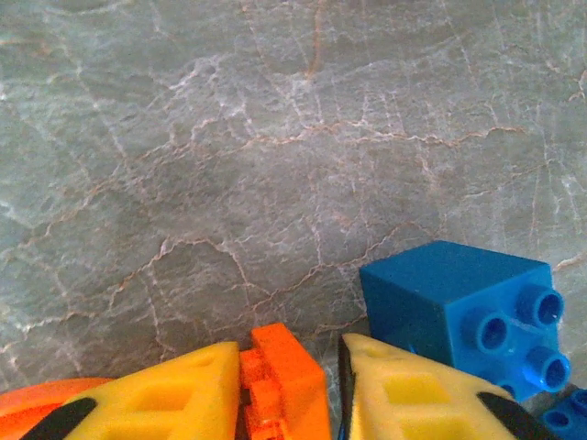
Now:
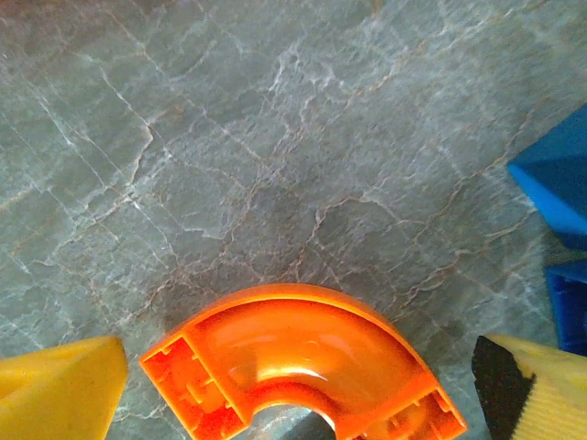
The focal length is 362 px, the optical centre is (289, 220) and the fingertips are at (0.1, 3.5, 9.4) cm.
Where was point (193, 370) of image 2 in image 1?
out of view
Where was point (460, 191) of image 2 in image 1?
[314, 275]
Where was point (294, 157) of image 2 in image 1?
[166, 172]
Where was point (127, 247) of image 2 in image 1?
out of view
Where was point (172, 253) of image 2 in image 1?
out of view
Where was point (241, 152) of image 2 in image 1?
[105, 139]
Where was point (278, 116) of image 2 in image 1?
[166, 120]
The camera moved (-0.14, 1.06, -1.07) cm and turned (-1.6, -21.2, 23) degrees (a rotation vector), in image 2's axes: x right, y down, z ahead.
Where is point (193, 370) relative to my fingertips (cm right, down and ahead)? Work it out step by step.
In image 1: out of view, so can't triangulate
Depth by eye: about 9.9 cm
Right of the camera = (x - centre x) * depth / focal length = (193 - 289) * 9.9 / 362 = -2.6 cm
Down from the camera = (y - centre y) * depth / focal length = (370 - 220) * 9.9 / 362 = 4.1 cm
From the fingertips = (right, down, depth) - fingertips = (-2.6, 4.1, 9.9) - (0.1, 3.5, 9.4) = (-2.7, 0.6, 0.5) cm
Is that point where the fingertips would close? maybe
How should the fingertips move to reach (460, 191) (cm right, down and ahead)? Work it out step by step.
In image 1: (314, 275)
Lens distortion: small
With the camera's turn undone = (314, 275) rotated by (1.6, 21.2, -23) degrees = (475, 226)
Disparity in y = 226 - 191 = 35 px
Pixels from centre = 226 - 220 = 6 px
Depth = (focal length * move down - pixels from centre * move ahead) / disparity = (362 * 1.06 - 6 * (-1.07)) / 35 = (383.72 - (-6.42)) / 35 = 390.14 / 35 = 11.1 cm
Right of the camera = (x - centre x) * depth / focal length = (460 - 289) * 11.1 / 362 = 5.2 cm
Down from the camera = (y - centre y) * depth / focal length = (191 - 220) * 11.1 / 362 = -0.9 cm
From the fingertips = (right, down, depth) - fingertips = (5.2, -0.9, 11.1) - (0.1, 3.5, 9.4) = (5.1, -4.4, 1.7) cm
Is that point where the fingertips would close? no
